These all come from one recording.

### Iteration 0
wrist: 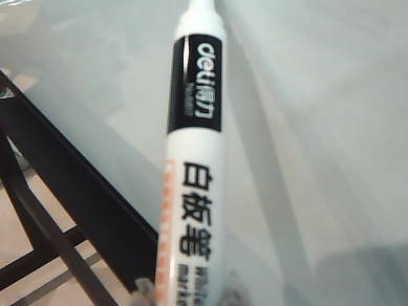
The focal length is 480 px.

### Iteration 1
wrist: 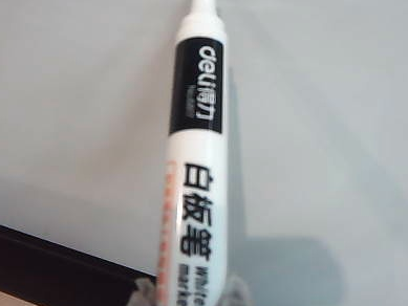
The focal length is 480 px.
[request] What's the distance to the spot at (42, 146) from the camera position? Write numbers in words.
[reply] Twenty-five centimetres.
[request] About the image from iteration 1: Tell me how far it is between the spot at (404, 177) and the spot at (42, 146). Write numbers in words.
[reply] Seventeen centimetres.
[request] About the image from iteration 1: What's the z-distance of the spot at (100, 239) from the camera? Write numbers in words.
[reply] Twenty-eight centimetres.
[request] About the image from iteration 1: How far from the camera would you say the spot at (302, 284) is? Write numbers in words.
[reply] Twenty-three centimetres.
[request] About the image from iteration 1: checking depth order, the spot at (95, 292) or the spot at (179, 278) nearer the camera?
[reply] The spot at (179, 278).
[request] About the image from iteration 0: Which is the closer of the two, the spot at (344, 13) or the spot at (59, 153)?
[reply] The spot at (344, 13).
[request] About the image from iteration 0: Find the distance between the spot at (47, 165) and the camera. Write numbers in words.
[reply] Forty-three centimetres.
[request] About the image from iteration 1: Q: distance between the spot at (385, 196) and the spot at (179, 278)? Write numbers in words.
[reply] Twelve centimetres.
